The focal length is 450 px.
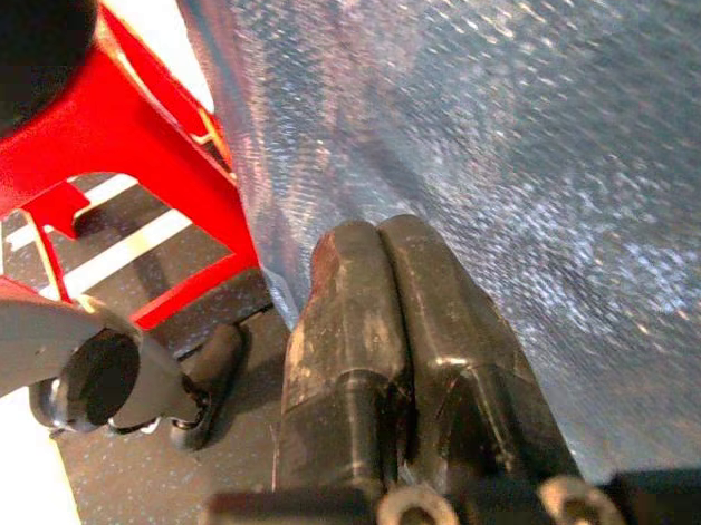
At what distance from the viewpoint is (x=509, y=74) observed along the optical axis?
0.132m

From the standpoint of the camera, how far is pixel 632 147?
12.2 cm

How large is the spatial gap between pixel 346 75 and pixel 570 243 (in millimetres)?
123

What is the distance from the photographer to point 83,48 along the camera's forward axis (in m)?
0.352

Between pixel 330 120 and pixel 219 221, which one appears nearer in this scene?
pixel 330 120

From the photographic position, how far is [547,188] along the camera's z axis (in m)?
0.150

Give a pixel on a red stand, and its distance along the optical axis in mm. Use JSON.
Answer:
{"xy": [152, 151], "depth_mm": 443}

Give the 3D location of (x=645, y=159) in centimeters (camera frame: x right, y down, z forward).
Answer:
(8.1, -2.8, 12.2)

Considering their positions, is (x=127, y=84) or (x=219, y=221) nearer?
(x=127, y=84)

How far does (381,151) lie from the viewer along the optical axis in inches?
8.70

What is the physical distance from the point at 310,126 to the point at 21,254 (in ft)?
2.979

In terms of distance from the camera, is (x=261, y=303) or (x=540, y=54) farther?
(x=261, y=303)

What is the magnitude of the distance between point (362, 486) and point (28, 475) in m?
0.959

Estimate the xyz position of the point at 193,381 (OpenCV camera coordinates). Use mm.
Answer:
(-241, 183, 693)

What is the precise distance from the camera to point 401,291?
0.225 feet

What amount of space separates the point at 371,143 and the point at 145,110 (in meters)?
0.288

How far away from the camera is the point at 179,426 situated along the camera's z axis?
0.671 meters

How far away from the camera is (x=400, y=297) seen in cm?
6.9
